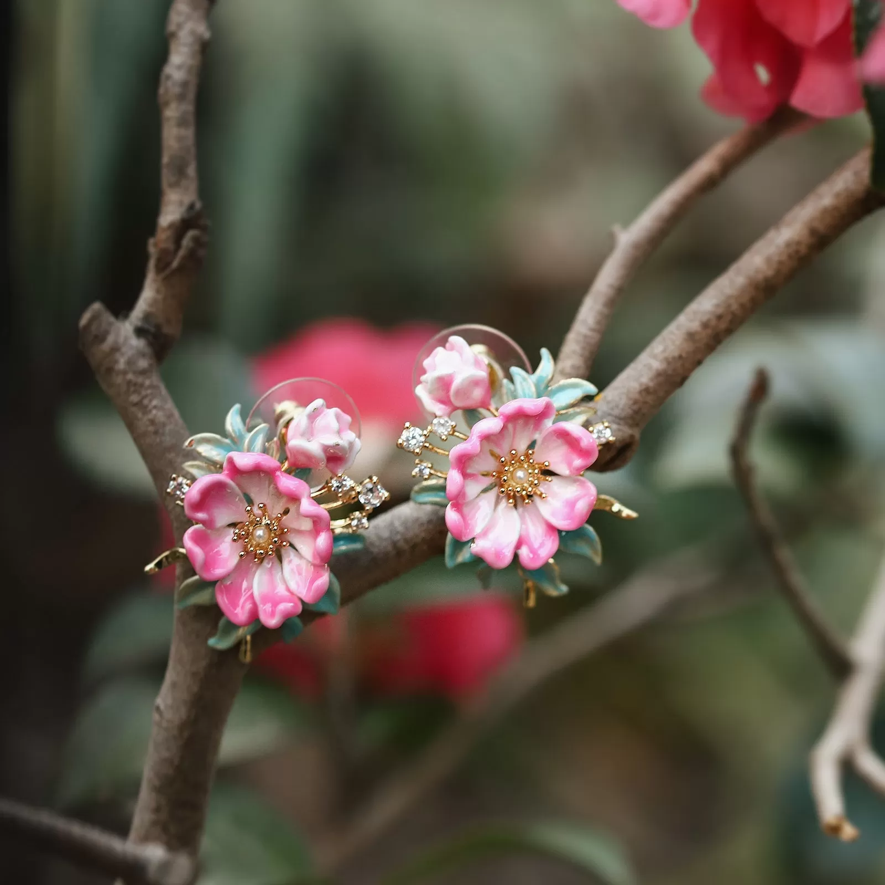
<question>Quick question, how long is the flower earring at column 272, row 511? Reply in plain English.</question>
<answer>I make the flower earring at column 272, row 511 about 2.5cm.</answer>
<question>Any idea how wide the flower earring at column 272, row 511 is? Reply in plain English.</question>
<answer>roughly 1.8cm</answer>
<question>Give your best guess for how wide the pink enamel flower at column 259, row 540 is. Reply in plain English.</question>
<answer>I'd estimate 1.5cm.</answer>
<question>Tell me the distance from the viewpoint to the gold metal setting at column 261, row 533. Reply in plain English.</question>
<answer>It's about 12.4cm away.</answer>
